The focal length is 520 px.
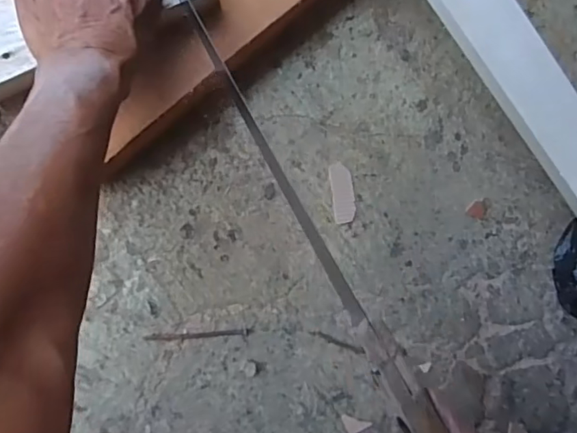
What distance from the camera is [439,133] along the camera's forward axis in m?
0.563

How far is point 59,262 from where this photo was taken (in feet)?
0.957

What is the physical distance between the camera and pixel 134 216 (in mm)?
536

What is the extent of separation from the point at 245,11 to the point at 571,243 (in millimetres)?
433

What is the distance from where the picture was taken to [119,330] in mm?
541

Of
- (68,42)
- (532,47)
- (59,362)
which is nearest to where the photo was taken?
(59,362)

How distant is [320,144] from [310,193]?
0.053 m

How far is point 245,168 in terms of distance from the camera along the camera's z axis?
546 mm

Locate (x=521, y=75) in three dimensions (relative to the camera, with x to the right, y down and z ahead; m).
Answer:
(0.217, -0.131, 0.457)

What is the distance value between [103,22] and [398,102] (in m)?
0.309

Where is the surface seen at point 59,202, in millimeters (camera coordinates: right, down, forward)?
(-124, -8, 302)

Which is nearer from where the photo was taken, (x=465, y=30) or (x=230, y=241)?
(x=465, y=30)

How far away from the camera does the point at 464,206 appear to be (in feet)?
1.858

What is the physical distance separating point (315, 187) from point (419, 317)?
185 mm

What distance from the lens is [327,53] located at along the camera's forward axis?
546 millimetres

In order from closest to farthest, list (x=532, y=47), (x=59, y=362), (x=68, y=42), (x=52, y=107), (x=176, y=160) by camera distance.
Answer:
(x=59, y=362), (x=52, y=107), (x=68, y=42), (x=532, y=47), (x=176, y=160)

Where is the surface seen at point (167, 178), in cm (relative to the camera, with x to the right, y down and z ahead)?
(-11.8, -3.9, 53.7)

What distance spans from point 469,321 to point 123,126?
414 millimetres

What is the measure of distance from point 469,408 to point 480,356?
61mm

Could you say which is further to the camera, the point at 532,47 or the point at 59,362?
the point at 532,47

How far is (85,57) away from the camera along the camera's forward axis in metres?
0.371

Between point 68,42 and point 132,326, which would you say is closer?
point 68,42

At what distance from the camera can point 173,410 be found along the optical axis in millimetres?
549
